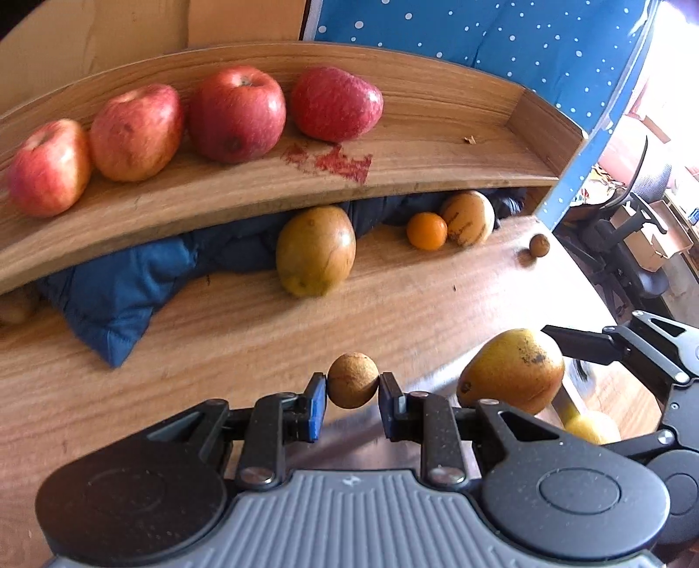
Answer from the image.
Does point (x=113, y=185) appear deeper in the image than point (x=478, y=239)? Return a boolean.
False
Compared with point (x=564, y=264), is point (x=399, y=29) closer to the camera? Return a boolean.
True
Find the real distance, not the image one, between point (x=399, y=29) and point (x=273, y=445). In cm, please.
Approx. 31cm
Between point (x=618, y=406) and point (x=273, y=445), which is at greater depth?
Point (x=618, y=406)
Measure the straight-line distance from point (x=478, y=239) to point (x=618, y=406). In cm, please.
Approx. 23cm
